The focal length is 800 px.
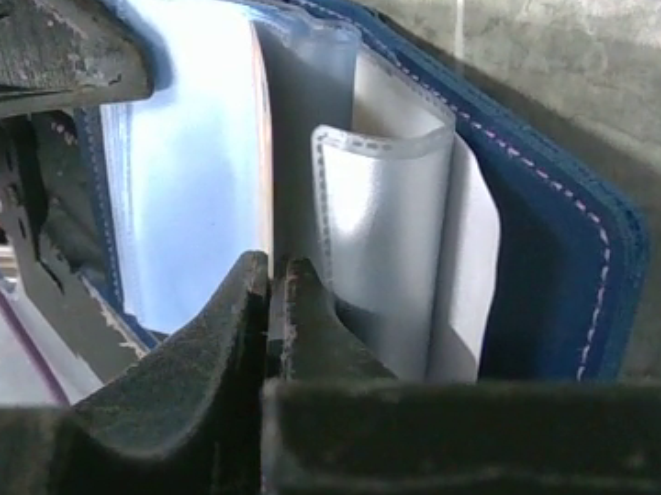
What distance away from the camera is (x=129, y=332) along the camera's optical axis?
0.299 metres

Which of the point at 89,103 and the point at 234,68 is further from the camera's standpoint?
the point at 89,103

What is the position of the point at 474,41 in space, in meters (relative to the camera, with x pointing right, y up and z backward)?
(0.023, 0.034, -0.128)

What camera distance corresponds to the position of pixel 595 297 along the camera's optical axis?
116mm

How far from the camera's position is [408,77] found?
0.430 ft

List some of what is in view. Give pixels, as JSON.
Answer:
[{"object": "clear inner sleeve", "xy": [380, 209]}]

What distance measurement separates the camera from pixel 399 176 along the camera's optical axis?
126 mm

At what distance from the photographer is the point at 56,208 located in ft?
1.096

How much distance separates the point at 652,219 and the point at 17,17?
0.137 meters

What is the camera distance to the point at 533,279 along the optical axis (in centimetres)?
12.3

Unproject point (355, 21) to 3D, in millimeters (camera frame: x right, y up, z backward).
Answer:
(4, 41, -140)

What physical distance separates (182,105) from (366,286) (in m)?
0.066

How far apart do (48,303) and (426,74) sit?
0.299m

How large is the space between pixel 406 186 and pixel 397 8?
3.5cm

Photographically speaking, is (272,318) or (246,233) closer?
(272,318)

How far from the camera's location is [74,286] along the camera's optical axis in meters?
0.332

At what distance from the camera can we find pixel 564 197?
11.5 centimetres

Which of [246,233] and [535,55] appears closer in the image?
[535,55]
